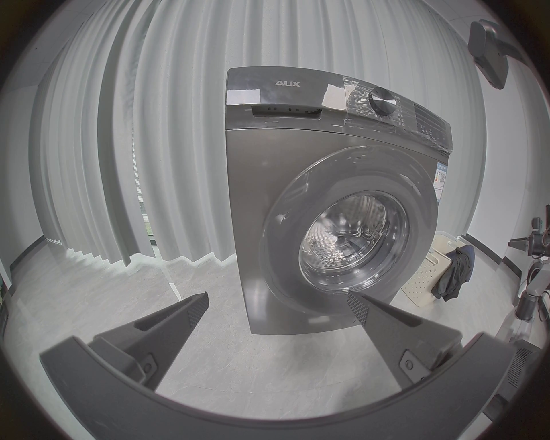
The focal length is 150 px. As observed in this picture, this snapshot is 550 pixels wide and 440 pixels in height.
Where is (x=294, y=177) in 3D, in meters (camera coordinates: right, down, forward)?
(0.038, -0.082, 0.277)

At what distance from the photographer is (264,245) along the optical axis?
0.301 meters

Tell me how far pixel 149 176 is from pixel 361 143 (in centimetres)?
102.9

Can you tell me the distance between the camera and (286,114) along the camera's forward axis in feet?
0.751

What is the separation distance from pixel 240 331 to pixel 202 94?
3.740ft

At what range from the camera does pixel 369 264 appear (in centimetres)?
42.2

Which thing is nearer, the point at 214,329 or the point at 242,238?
the point at 242,238

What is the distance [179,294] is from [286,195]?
84.7 cm

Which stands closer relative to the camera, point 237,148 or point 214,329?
point 237,148

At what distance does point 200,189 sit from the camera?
0.804 m

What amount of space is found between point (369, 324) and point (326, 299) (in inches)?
15.64

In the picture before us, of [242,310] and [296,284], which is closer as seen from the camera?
[296,284]

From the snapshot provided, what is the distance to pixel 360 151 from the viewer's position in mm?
228

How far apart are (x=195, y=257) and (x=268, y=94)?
1.035 m

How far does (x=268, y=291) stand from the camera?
404mm

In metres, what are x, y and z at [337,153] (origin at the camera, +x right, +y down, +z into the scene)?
(0.107, -0.113, 0.229)

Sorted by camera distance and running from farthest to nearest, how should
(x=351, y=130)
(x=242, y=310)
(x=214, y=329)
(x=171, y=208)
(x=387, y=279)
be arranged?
(x=171, y=208), (x=242, y=310), (x=214, y=329), (x=387, y=279), (x=351, y=130)

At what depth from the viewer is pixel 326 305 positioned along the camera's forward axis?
1.342 ft

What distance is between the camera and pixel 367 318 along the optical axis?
70 mm

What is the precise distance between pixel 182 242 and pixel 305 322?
88.7cm

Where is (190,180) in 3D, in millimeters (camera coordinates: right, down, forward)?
(-496, -230, 794)

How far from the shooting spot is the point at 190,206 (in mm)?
840

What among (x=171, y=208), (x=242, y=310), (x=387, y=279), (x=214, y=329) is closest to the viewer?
(x=387, y=279)
